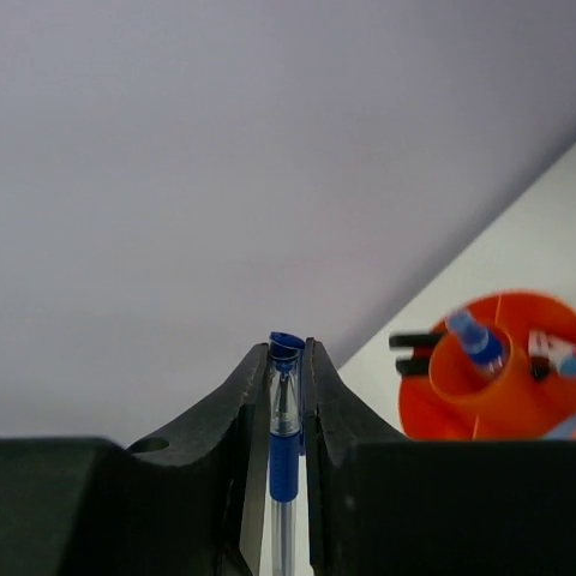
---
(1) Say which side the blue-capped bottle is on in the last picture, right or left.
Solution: Right
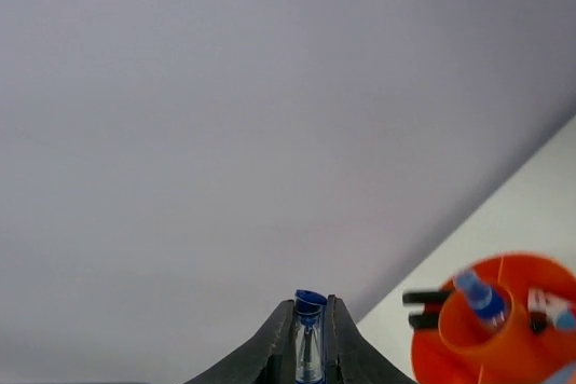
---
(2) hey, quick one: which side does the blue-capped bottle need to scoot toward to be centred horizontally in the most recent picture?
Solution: Left
